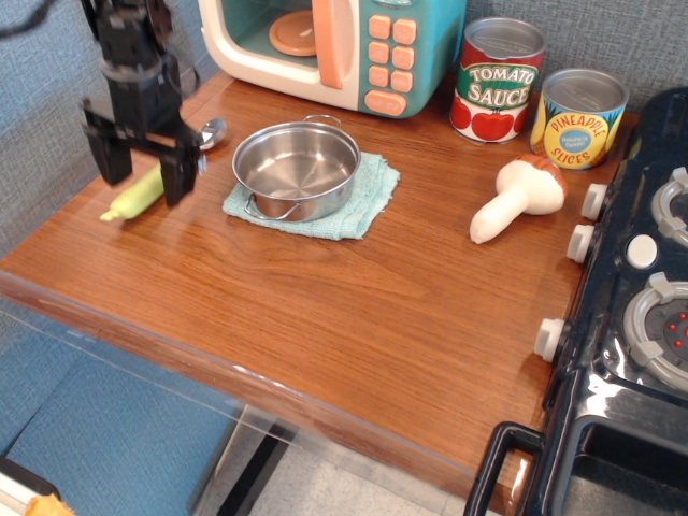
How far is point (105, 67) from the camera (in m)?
0.43
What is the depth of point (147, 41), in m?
0.43
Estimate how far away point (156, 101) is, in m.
0.46
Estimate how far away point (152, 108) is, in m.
0.46
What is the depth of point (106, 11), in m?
0.41
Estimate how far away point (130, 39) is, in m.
0.42
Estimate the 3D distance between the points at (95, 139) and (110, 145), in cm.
1.3
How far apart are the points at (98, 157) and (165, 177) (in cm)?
6.0
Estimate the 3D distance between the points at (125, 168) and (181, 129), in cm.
8.4
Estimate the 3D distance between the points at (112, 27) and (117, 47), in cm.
1.4
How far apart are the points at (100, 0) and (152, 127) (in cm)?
8.7
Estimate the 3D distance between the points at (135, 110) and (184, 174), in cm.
5.6
